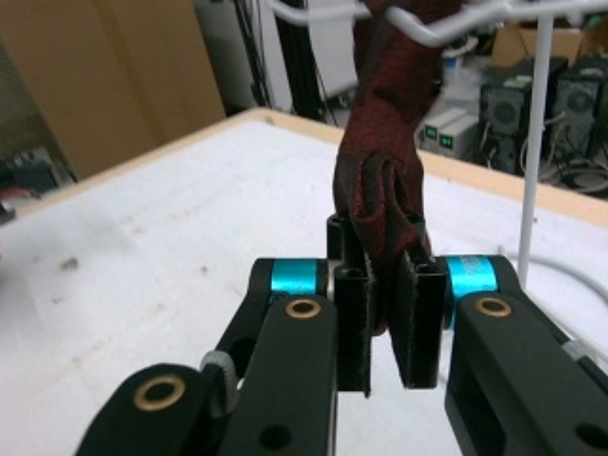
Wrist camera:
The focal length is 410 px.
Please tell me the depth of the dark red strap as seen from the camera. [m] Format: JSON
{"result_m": 0.097}
